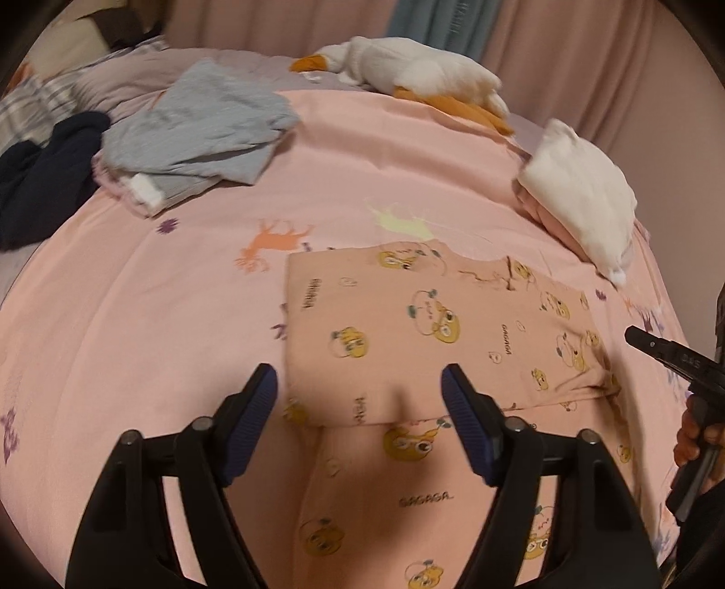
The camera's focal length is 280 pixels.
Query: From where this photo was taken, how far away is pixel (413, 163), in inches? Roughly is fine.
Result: 15 inches
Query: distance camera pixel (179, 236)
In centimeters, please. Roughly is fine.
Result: 23 centimeters
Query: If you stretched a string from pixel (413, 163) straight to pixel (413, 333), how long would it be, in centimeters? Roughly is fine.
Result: 30 centimeters
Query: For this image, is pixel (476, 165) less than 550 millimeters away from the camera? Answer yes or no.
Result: Yes
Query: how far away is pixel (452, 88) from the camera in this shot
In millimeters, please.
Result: 470 millimeters
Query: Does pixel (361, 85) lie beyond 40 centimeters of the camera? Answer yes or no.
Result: Yes
